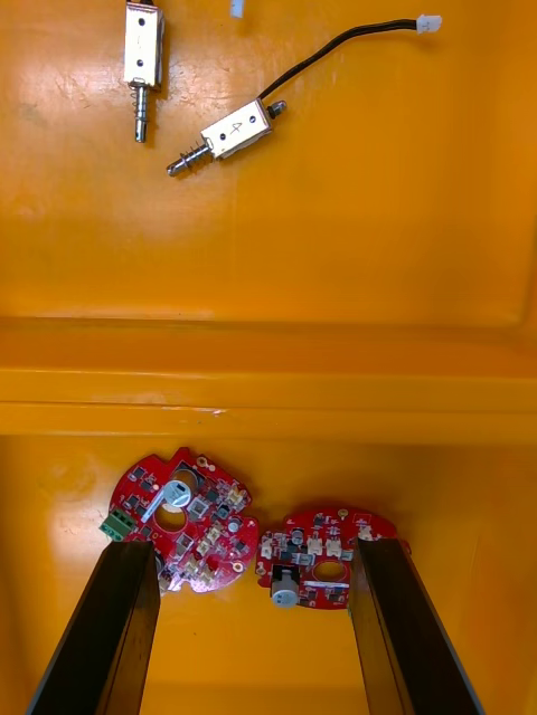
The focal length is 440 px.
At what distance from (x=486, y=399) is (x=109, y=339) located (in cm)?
16.7

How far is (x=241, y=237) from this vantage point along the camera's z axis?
222 millimetres

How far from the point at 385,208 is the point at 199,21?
120 millimetres

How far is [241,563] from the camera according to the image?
261 millimetres

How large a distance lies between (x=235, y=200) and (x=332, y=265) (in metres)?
0.06

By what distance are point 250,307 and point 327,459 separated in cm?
10.0

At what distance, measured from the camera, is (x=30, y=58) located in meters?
0.20

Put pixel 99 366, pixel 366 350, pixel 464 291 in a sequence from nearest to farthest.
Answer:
pixel 99 366
pixel 366 350
pixel 464 291

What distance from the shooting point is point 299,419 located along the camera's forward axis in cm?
18.0

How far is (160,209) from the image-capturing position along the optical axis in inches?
8.63

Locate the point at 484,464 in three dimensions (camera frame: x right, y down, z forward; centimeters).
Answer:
(13.2, 6.8, 25.3)

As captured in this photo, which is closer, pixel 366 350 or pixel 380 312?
pixel 366 350

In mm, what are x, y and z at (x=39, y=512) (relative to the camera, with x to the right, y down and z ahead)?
(-137, 104, 273)

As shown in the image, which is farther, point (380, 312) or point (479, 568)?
point (479, 568)

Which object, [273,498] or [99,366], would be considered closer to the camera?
[99,366]

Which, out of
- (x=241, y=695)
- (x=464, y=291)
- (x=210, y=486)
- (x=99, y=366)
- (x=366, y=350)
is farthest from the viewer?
(x=241, y=695)

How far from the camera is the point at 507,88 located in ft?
0.66

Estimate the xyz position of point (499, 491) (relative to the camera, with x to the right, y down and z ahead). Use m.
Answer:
(0.139, 0.083, 0.250)

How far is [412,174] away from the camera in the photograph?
21.1cm

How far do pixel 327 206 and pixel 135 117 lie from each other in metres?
0.10

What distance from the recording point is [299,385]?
17.5 cm

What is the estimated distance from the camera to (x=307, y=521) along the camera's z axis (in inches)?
10.05

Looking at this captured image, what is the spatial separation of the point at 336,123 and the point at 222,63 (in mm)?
59
